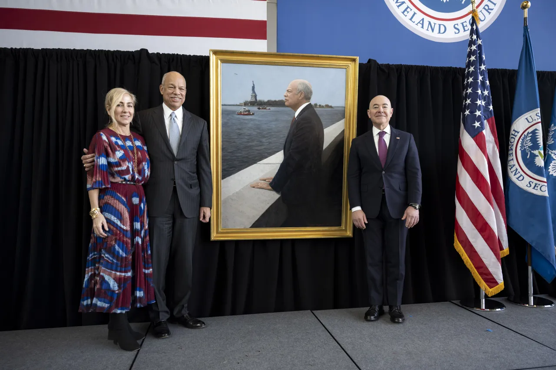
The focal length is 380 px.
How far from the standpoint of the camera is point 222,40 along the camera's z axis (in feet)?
10.6

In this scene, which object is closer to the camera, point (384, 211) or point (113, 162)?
point (113, 162)

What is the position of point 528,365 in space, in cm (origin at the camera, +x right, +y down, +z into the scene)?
(139, 101, 211)

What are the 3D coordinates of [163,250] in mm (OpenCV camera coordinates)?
(-775, 441, 2566)

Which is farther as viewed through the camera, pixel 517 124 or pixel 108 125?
pixel 517 124

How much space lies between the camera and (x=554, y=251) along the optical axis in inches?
121

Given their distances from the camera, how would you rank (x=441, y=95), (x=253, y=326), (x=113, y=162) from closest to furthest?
(x=113, y=162) < (x=253, y=326) < (x=441, y=95)

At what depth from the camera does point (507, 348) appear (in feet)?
7.67

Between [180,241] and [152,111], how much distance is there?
0.93 metres

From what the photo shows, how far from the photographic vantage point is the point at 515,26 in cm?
373

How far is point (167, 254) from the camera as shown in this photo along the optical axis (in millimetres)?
2605

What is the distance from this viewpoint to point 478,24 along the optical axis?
3695 mm

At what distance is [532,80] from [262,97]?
229 centimetres

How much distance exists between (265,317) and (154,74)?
6.80 ft

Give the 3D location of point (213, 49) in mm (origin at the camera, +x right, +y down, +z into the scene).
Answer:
(-511, -1071, 2986)

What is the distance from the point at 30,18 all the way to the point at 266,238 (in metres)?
2.59

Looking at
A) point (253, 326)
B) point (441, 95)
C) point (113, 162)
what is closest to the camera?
point (113, 162)

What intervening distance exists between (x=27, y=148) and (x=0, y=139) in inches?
7.5

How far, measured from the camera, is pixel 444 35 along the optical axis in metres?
3.64

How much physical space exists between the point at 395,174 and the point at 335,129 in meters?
0.64

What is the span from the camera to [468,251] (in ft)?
9.93

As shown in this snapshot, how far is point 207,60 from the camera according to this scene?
302 cm

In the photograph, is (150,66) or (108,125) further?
(150,66)
